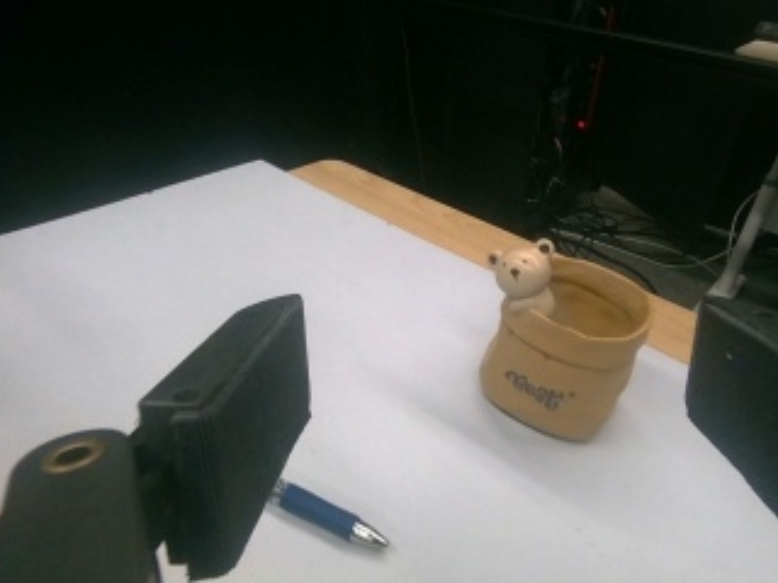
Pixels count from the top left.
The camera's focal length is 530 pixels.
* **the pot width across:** 0.074m.
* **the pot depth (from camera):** 0.260m.
